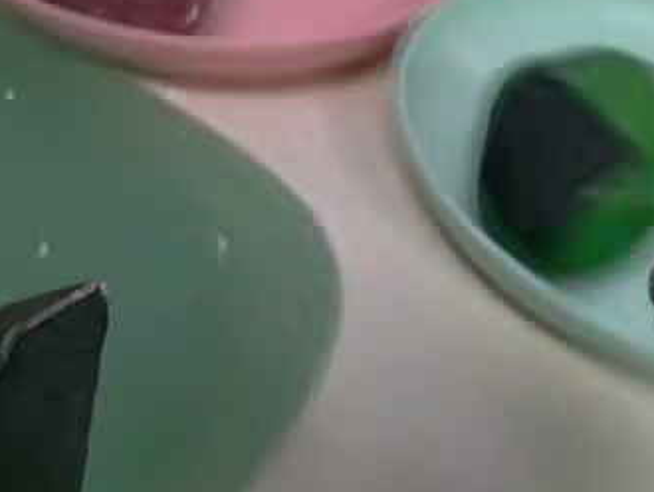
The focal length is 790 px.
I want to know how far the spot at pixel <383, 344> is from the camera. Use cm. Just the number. 19.1
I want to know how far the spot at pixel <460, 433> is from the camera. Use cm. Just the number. 17.6
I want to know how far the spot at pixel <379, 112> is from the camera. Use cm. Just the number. 25.4
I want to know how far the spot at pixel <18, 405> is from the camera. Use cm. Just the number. 7.2
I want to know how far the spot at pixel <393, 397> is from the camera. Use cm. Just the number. 18.1
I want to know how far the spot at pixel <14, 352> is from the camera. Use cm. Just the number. 7.2
